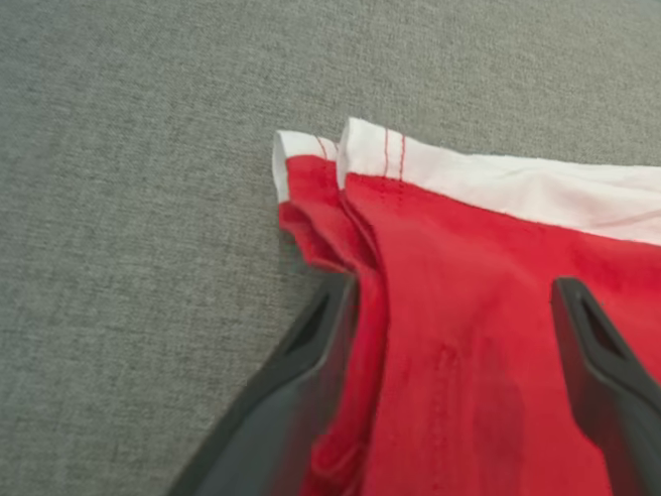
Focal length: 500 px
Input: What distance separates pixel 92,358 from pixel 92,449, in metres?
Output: 0.020 m
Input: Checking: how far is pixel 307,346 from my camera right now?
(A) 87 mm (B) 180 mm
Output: A
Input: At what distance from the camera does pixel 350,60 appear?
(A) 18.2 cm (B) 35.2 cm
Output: A
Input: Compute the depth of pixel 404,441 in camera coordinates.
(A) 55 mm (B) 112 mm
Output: B
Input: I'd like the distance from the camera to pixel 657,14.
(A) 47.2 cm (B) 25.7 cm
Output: B
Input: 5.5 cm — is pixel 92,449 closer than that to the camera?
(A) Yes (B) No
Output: B
